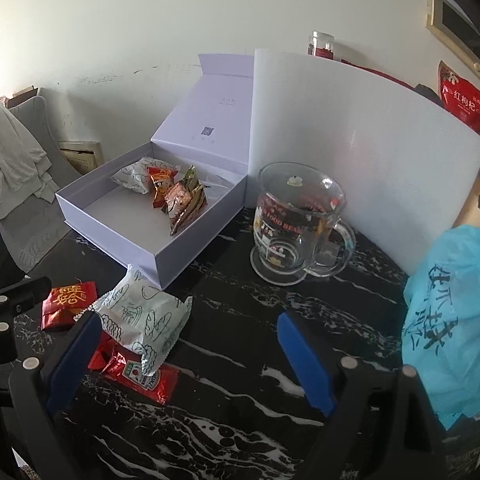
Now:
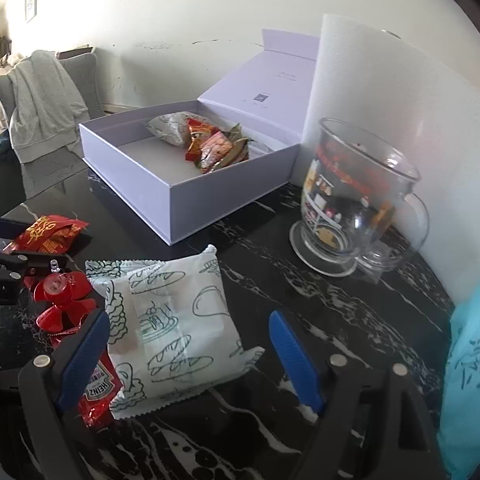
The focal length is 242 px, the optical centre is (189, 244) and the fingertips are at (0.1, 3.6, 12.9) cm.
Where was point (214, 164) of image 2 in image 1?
[180, 214]
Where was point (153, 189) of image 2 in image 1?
[139, 256]
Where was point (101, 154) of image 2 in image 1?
[83, 223]
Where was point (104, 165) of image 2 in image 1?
[88, 231]
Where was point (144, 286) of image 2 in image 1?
[156, 333]
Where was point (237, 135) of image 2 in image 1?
[193, 180]
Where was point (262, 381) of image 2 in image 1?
[249, 373]
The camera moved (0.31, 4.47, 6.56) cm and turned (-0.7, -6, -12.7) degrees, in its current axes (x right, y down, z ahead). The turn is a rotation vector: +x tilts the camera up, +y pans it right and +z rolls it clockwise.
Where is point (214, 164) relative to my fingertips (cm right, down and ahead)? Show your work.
Same point in image 1: (180, 214)
Lens distortion: too large to triangulate
Estimated depth ≈ 24.8 cm
Right of the camera ≈ 2.7 cm
Down from the camera ≈ -8.6 cm
Offset = (right, down, depth) - fingertips = (2.7, -8.6, 24.8) - (0.1, 3.6, 12.9) = (2.6, -12.2, 11.9) cm
Between the fingers? no
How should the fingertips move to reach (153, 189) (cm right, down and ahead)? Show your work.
Same point in image 1: (139, 256)
Lens distortion: small
With the camera's turn undone = (139, 256) rotated by (0.7, 6, 12.7) degrees = (164, 245)
Parallax in y = 245 - 189 = 56 px
Pixels from centre = 245 - 244 = 1 px
Depth = (focal length × move down - pixels from centre × move ahead) / parallax = (242 × 4.47 - 1 × 6.56) / 56 = (1081.74 - 6.56) / 56 = 1075.18 / 56 = 19.2 cm
Right of the camera ≈ -2.9 cm
Down from the camera ≈ -4.5 cm
Offset = (right, down, depth) - fingertips = (-2.9, -4.5, 19.2) - (0.1, 3.6, 12.9) = (-3.0, -8.1, 6.3) cm
Between the fingers? no
